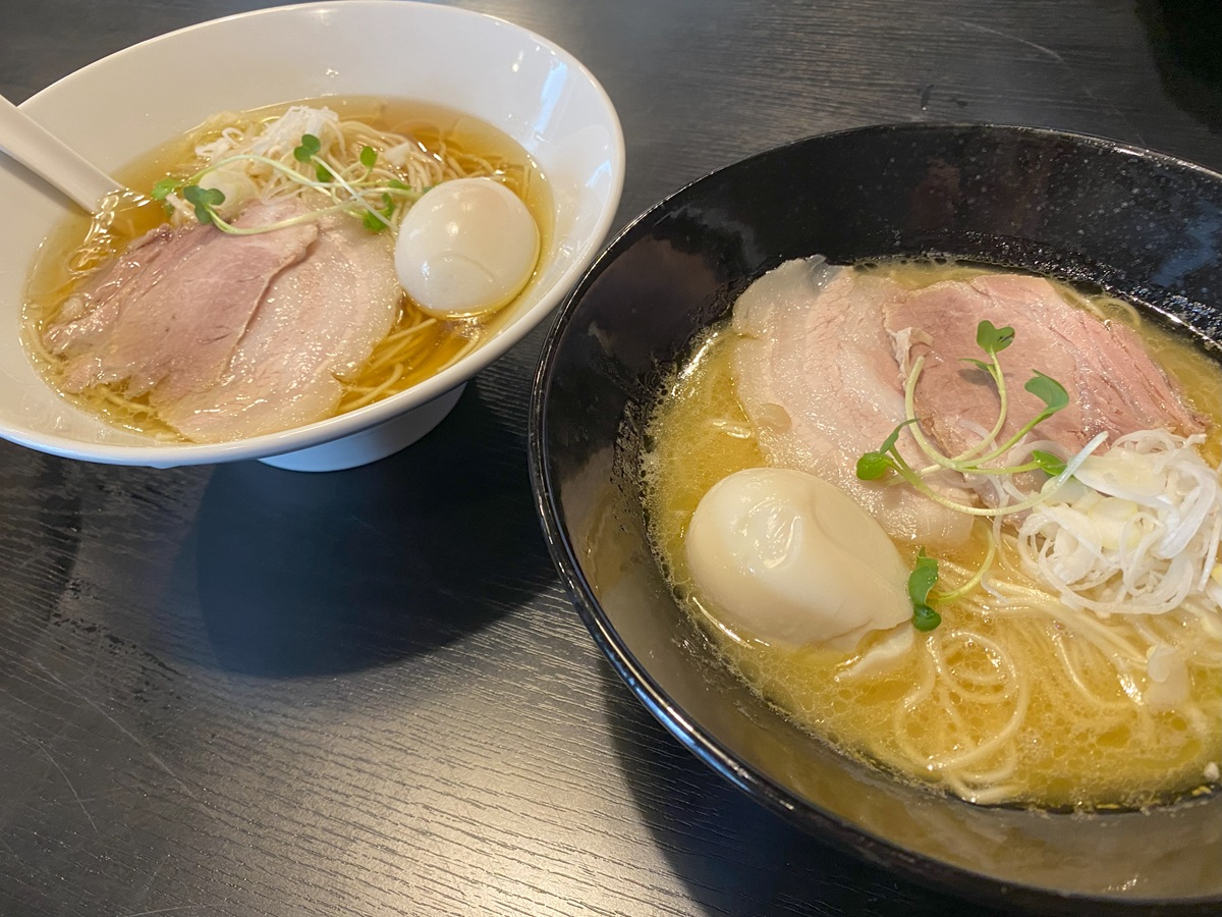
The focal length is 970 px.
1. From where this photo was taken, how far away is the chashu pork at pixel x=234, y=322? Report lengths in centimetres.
28.6 centimetres
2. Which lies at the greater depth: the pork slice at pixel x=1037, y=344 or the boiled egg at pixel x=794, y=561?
the pork slice
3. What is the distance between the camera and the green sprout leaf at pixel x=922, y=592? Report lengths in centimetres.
22.5 centimetres
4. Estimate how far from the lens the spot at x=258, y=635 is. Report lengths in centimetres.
26.1 centimetres
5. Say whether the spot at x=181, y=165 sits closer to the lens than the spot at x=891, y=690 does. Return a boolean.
false
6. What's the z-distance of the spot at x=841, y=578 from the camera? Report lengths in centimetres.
21.8 centimetres
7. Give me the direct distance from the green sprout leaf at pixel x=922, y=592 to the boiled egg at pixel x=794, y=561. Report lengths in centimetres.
3.3 centimetres
